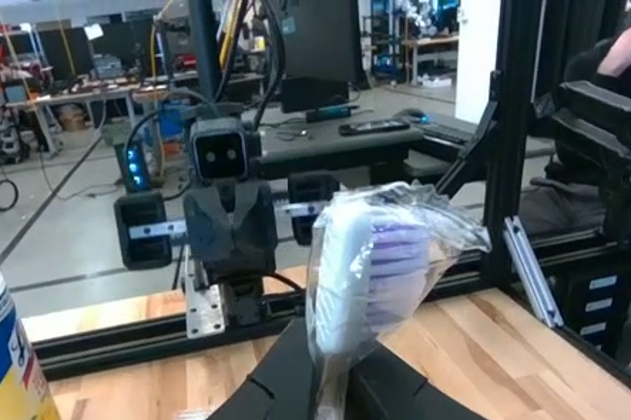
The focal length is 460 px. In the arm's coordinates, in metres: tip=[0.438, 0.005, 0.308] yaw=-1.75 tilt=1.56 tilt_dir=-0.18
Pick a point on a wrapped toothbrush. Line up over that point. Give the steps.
Wrapped toothbrush: pixel (369, 271)
Where the gripper would land: below the image
Gap right in the image ~ 0.009 m
Gap up in the image ~ -0.023 m (measured in the arm's xy plane; from this camera angle, the point appears above the landing spot)
Image right, in the arm's axes = (cos(yaw), sin(yaw)) = (cos(-1.75), sin(-1.75)) = (-0.178, -0.984)
Image up, in the arm's axes = (-sin(yaw), cos(yaw)) = (0.984, -0.178)
Move = gap right * image right + gap up * image up = 0.009 * (-0.178, -0.984) + (-0.023) * (0.984, -0.178) = (-0.024, -0.005) m
Goal = tip + move = (0.438, 0.005) + (-0.024, -0.005) = (0.414, 0.000) m
Length of the move = sqrt((-0.024)**2 + (-0.005)**2) = 0.025 m
Lined up before the move (within 0.02 m)? 0.025 >= 0.02, so no
